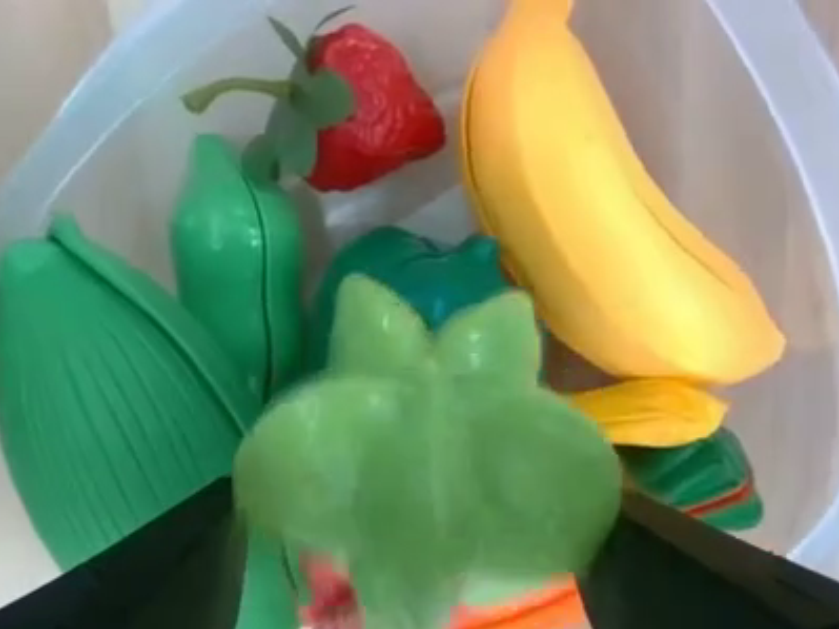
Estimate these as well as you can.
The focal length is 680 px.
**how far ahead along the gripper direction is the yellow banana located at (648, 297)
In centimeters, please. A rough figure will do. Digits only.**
4

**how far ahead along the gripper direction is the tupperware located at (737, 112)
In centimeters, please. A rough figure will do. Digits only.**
7

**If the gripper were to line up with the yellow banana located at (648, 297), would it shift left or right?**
right

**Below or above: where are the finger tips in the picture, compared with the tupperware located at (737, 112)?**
below

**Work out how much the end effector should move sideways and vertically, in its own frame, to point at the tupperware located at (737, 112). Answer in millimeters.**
81 right; 61 up

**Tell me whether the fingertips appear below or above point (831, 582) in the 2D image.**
above

